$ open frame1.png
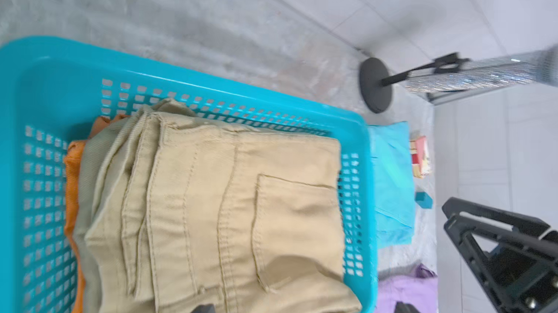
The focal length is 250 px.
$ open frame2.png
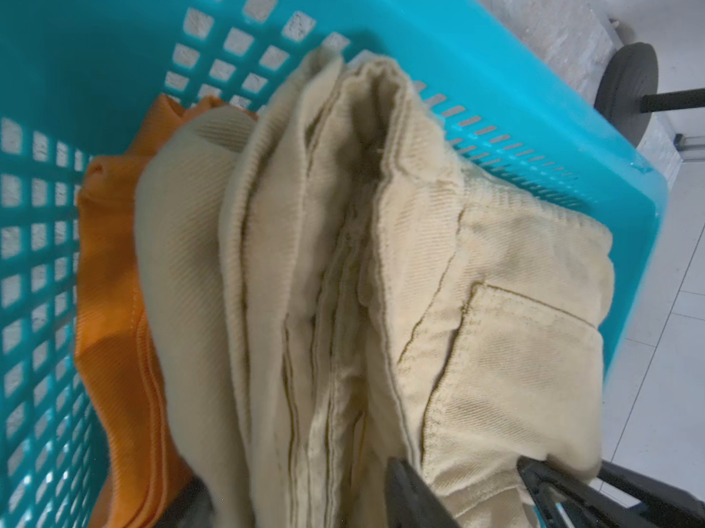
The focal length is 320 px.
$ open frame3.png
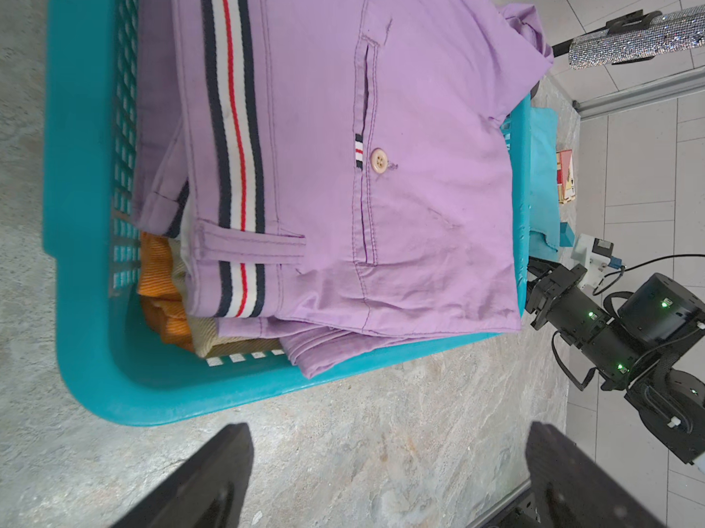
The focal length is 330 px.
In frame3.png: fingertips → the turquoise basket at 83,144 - 13.9 cm
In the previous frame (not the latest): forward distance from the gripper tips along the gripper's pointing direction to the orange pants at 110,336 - 4.1 cm
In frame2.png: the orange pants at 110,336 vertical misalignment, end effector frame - up by 1.2 cm
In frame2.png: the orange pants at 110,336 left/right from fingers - left by 8.0 cm
